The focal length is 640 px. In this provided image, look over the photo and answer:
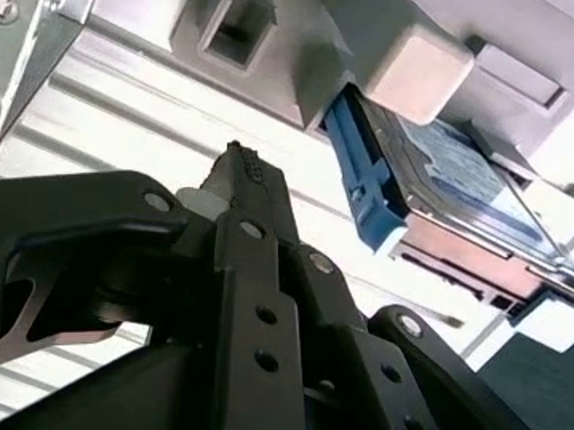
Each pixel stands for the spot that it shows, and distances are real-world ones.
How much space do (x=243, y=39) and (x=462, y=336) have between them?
0.275 m

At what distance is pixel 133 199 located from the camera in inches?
4.41

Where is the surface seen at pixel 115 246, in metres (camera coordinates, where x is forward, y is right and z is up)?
(0.106, -0.029, -0.005)

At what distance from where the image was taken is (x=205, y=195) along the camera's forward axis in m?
0.143

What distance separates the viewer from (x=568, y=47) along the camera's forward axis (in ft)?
1.170

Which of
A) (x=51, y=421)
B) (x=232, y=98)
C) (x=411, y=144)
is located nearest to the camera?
(x=51, y=421)

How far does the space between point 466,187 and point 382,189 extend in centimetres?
5.8

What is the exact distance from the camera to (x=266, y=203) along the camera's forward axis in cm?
14.4

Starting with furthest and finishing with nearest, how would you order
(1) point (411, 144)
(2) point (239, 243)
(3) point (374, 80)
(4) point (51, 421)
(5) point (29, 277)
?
(1) point (411, 144) → (3) point (374, 80) → (2) point (239, 243) → (5) point (29, 277) → (4) point (51, 421)

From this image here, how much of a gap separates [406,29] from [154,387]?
15.9 cm

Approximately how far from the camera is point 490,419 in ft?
0.357

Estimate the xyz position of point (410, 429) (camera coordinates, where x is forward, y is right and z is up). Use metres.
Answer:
(0.092, 0.017, -0.030)

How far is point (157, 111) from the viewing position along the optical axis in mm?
363

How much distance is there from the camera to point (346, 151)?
0.289 meters

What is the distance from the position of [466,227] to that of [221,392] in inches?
7.11

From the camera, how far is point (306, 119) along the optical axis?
13.14 inches

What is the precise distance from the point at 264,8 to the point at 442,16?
9.4 centimetres

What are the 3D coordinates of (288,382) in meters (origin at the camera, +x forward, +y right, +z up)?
(0.085, 0.000, -0.022)

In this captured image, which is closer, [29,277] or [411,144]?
[29,277]

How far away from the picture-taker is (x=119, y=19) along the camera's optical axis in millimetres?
334

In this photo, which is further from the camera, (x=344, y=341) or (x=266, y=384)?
(x=344, y=341)

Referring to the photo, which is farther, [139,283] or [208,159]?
[208,159]
